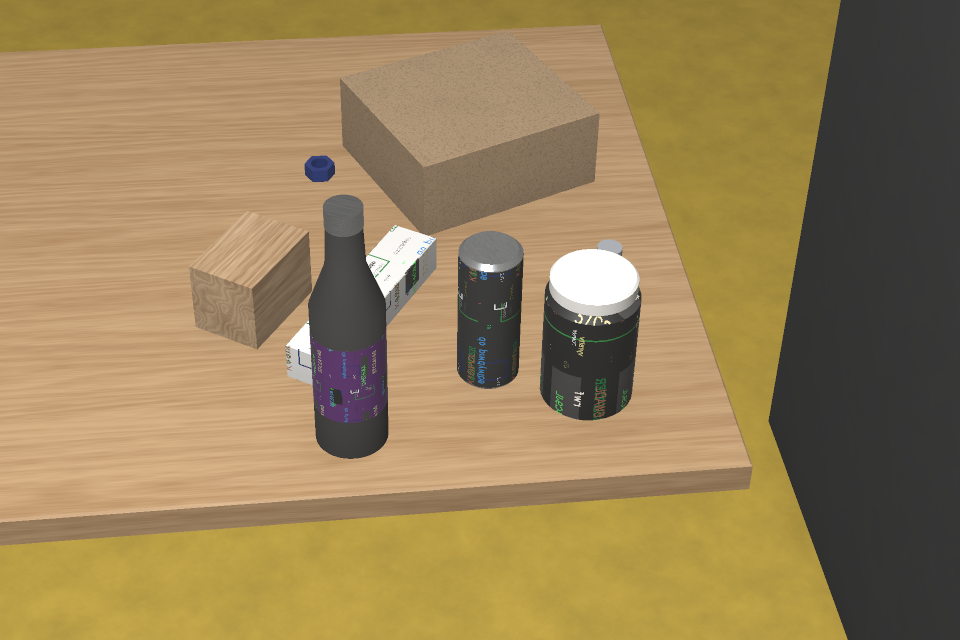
What margin of depth does the box at (468,131) have over the jar at (590,334)? around 0.25m
Which object, the can at (489,309) or pixel (442,89), has more distance to the camera? pixel (442,89)
Pixel (541,69) vs the bottle at (348,339): is the first one farther from the camera? yes
